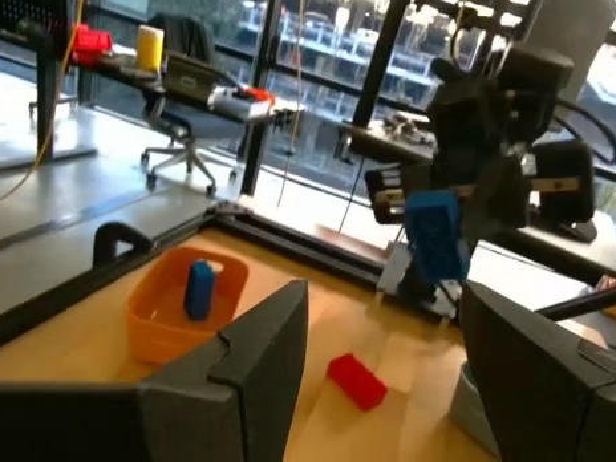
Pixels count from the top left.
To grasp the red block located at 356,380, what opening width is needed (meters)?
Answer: 0.036 m
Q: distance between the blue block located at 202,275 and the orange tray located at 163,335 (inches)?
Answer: 4.1 in
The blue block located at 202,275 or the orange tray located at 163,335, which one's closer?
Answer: the orange tray
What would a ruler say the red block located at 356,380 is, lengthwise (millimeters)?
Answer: 68 mm
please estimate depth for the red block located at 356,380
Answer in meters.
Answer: 0.477 m
